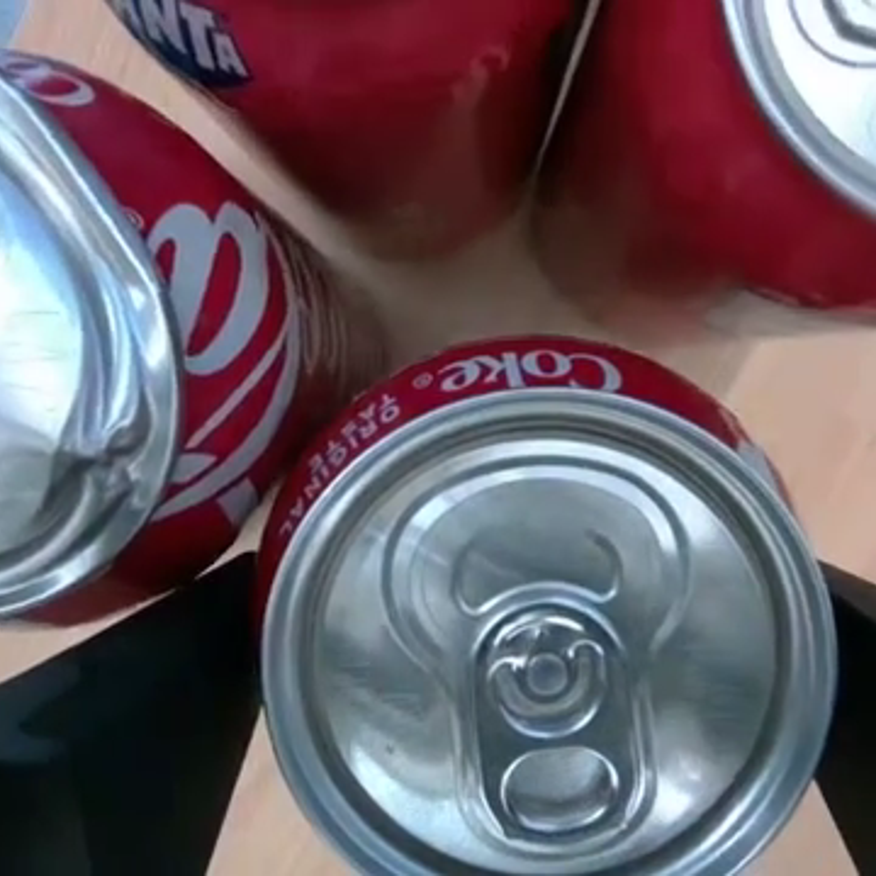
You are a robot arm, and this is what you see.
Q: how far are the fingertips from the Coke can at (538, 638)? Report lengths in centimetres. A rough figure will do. Roughly 3 cm.
